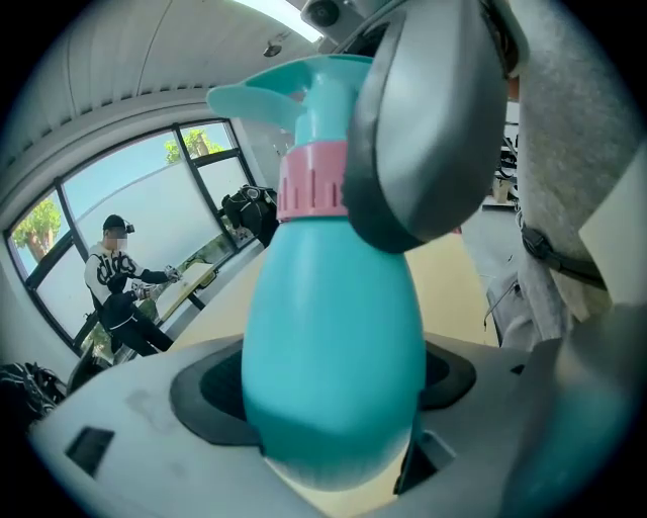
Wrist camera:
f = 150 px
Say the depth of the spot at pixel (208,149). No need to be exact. 67 inches.
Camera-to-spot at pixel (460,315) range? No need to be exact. 10 inches.
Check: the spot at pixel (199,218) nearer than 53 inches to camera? No.
